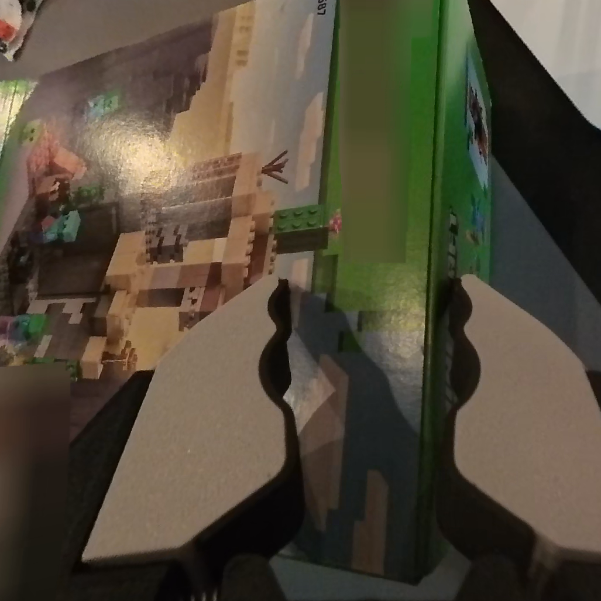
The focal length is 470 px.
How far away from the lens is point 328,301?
137mm

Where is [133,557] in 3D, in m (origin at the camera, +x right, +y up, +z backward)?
(-0.021, -0.034, -0.064)

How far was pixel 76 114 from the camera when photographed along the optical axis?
0.746 feet

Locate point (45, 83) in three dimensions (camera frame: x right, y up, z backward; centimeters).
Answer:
(-11.5, 10.0, -24.3)

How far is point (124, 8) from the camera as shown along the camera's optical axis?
1.344ft

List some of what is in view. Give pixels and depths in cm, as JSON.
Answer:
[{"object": "green lego box", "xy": [185, 177], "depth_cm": 18.3}]

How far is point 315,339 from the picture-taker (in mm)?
137

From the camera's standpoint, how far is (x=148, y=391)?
92 millimetres

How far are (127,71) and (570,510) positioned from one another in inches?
8.95

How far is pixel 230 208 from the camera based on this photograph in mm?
168

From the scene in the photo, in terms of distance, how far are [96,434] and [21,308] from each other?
0.15 metres

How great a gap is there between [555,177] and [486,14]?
102mm

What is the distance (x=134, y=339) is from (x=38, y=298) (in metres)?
0.06

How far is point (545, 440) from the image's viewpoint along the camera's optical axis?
7.2 cm

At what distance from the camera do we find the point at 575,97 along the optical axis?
19.8cm
